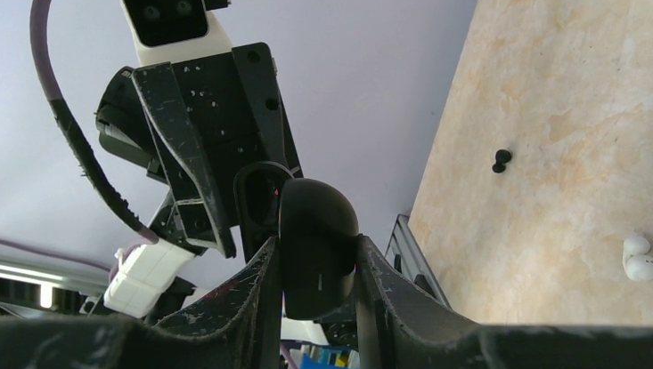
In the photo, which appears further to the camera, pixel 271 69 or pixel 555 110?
pixel 555 110

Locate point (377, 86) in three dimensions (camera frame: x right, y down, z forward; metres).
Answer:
(0.093, -0.178, 0.702)

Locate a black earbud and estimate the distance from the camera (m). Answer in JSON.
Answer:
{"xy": [501, 159], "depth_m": 0.415}

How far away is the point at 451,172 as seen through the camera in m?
0.572

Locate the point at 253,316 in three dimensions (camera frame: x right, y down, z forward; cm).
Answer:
(-1.4, 2.6, 7.4)

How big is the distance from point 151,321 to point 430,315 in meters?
0.488

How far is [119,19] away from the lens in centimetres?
66.5

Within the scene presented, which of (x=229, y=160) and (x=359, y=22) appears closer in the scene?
(x=229, y=160)

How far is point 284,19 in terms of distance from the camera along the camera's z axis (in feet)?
2.181

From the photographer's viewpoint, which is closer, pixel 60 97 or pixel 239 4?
pixel 60 97

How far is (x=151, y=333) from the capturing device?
3.7 cm

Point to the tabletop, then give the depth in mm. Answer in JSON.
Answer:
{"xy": [596, 108], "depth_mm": 303}

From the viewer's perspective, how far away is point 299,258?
5.14 inches

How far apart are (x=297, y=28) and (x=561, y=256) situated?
0.547 metres

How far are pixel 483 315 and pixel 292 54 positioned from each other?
1.695 feet

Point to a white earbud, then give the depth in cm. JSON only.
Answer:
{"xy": [640, 259], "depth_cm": 22.3}

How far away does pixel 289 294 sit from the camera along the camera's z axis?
133mm

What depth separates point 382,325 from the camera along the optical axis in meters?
0.074

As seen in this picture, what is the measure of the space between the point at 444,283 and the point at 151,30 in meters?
0.444

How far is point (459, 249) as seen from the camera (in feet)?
1.612
